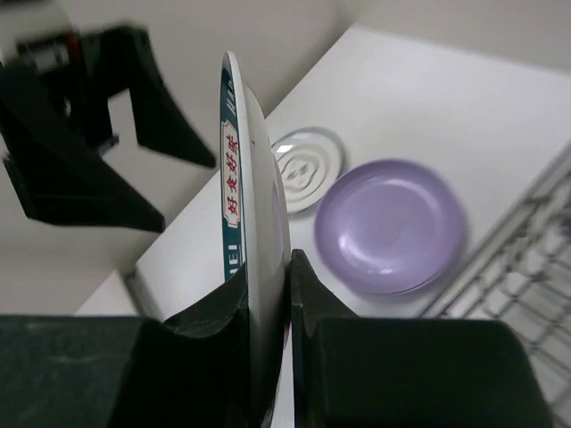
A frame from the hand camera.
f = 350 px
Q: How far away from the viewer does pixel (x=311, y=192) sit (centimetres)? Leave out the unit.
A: 60.0
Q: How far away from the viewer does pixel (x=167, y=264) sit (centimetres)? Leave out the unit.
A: 68.5
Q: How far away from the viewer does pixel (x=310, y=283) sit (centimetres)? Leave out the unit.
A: 10.2
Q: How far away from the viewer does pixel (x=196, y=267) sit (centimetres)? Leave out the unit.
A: 64.4
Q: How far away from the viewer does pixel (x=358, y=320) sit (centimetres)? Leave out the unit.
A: 3.4
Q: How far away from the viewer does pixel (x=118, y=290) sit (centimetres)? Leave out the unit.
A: 70.2
